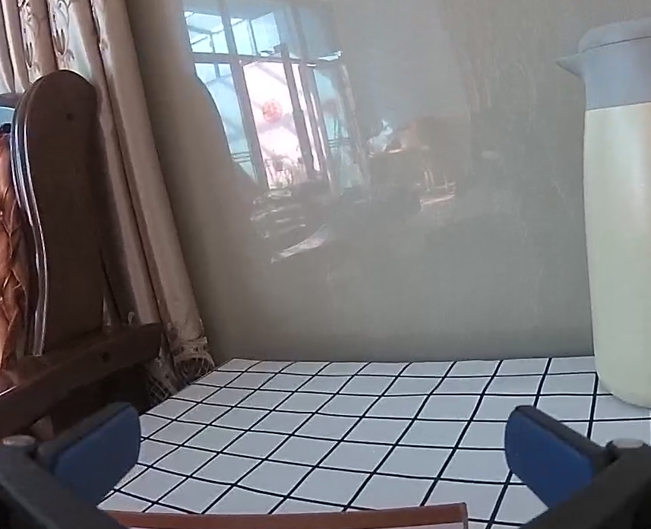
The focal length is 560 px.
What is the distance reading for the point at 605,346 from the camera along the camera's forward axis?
1.262ft

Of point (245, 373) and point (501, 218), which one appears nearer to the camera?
point (501, 218)

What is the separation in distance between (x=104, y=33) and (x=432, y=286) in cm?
50.9

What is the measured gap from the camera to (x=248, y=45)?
0.613m

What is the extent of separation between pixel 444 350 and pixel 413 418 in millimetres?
149

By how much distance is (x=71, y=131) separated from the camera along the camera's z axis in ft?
2.098

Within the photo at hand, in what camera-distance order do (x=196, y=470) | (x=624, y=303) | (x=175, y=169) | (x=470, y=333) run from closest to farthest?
(x=624, y=303) → (x=196, y=470) → (x=470, y=333) → (x=175, y=169)

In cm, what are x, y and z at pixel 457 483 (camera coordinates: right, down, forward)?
(8.5, 14.0, 34.0)

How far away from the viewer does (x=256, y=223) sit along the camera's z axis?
66.5cm

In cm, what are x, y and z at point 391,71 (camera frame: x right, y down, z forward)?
(6.6, -19.1, 54.1)

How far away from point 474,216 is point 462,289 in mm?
74

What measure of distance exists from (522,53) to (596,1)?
8.8cm

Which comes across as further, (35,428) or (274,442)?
(35,428)

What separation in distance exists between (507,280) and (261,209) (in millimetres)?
291

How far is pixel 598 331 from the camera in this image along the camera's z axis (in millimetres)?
393

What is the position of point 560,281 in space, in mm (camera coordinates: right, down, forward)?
(220, 15, 502)

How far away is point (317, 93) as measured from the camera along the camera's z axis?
23.11 inches

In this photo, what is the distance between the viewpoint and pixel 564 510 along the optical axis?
2.65 inches

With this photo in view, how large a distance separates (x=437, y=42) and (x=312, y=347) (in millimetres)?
367

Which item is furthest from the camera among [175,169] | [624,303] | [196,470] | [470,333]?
[175,169]

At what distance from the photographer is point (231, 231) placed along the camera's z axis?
26.96 inches

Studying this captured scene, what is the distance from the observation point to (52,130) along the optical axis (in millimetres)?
616

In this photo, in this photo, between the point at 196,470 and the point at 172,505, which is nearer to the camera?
the point at 172,505
